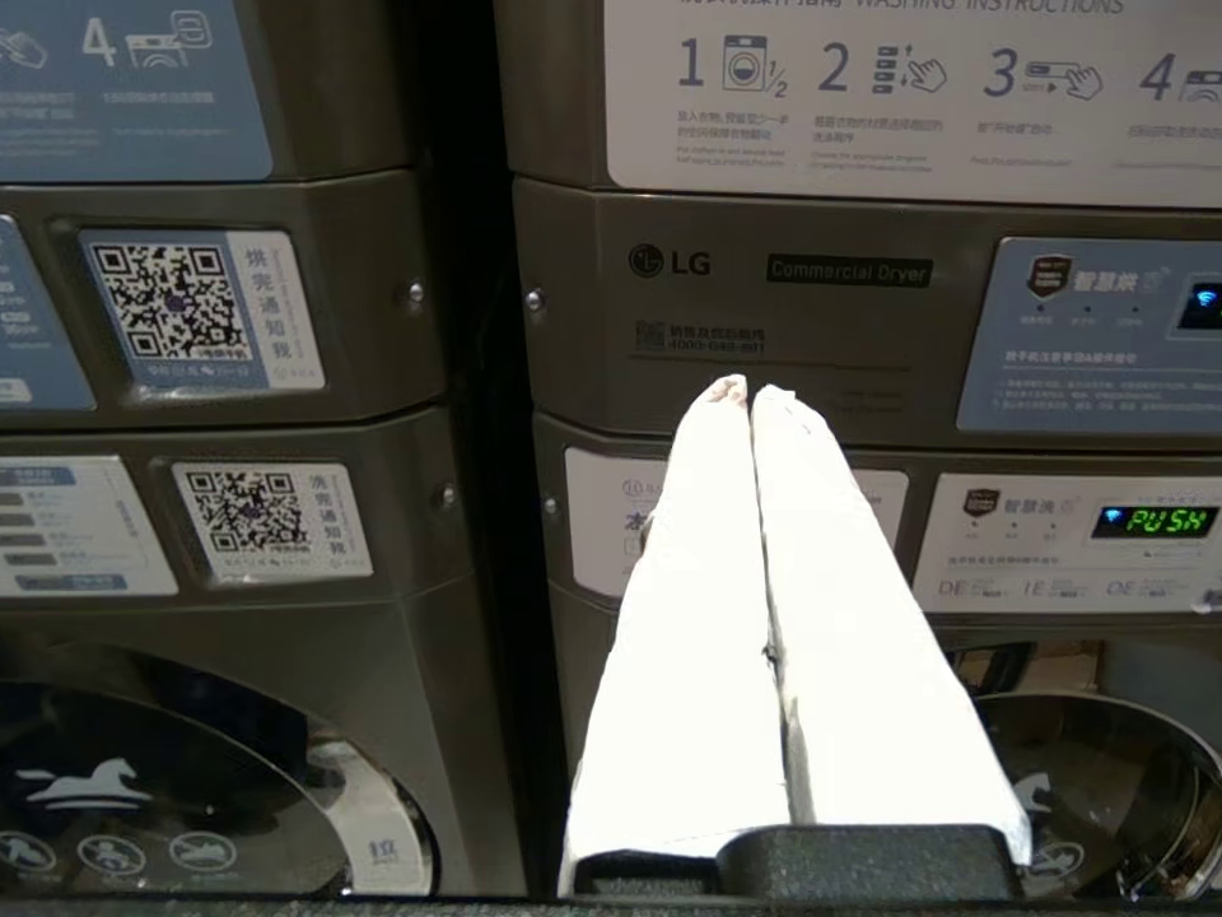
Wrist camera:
Can I get the width of the QR code label seen at column 273, row 511 in centimetres? -> 9.7
